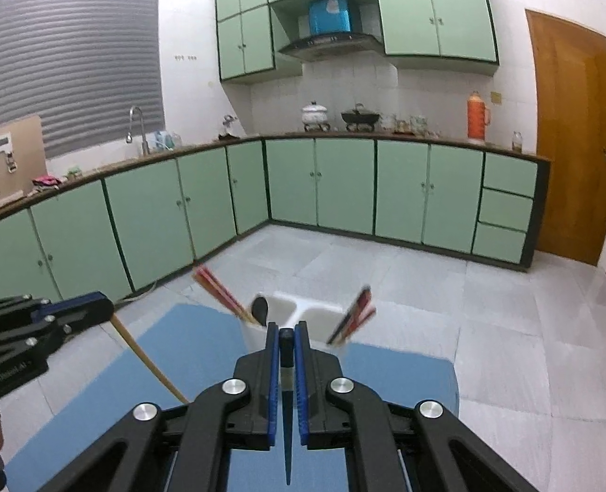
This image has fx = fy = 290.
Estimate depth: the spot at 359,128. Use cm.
210.5 cm
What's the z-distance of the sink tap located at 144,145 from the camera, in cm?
171.8 cm
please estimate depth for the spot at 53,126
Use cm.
118.6 cm
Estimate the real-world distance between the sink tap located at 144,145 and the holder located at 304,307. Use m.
1.906 m
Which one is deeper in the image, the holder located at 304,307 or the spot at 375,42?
the spot at 375,42
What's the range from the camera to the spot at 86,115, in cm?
137.4 cm
